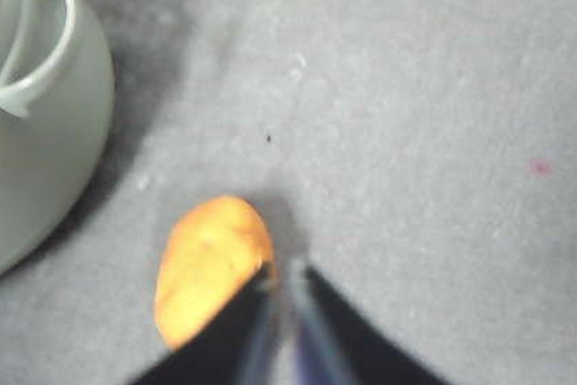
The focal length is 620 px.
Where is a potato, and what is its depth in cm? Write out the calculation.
Location: (208, 261)
Edge pixels: (153, 309), (257, 211)
Span in the image = √((257 - 153)² + (309 - 211)²) = 143 px
Physical span ≈ 7.3 cm
Distance = focal length × physical span / span in the image = 620 × 7.3 / 143 = 31.7 cm
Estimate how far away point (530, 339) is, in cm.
31.4
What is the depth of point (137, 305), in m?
0.373
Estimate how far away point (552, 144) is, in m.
0.346
